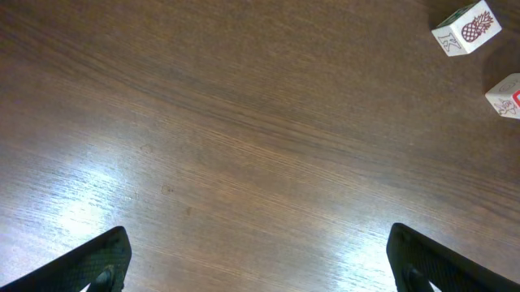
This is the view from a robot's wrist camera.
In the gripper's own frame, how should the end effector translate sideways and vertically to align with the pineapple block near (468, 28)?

Right by 17.2 cm and up by 6.5 cm.

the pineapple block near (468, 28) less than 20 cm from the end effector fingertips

No.

